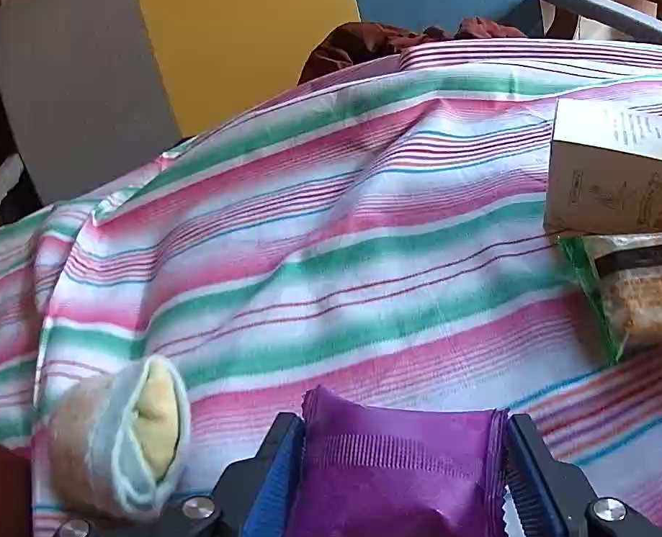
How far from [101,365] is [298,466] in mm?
155

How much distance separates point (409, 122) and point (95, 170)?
2.517 ft

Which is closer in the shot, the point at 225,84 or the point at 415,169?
the point at 415,169

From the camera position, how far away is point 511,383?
5.83 inches

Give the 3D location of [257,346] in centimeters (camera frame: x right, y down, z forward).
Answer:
(-3.2, 3.3, 18.5)

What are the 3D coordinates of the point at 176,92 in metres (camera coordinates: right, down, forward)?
(-0.299, -0.330, 0.751)

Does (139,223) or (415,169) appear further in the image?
(139,223)

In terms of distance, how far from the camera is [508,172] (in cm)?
23.6

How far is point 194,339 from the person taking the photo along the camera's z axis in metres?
0.20

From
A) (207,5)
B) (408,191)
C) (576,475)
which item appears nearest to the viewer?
(576,475)

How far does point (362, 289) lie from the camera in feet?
0.65

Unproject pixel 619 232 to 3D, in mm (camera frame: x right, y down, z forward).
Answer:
(138, -20, 181)

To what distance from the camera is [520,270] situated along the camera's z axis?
18.6cm

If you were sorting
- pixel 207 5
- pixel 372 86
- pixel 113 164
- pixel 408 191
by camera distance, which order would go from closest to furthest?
1. pixel 408 191
2. pixel 372 86
3. pixel 207 5
4. pixel 113 164

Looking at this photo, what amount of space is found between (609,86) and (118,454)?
405mm

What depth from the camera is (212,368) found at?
0.18 metres

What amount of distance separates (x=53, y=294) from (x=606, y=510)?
0.28 m

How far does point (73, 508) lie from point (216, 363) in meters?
0.09

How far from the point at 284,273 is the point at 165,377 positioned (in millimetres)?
83

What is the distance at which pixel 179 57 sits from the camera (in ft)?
2.35

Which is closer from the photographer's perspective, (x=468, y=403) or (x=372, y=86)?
(x=468, y=403)

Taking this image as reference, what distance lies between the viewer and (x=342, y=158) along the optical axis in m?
0.28

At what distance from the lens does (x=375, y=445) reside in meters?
0.09
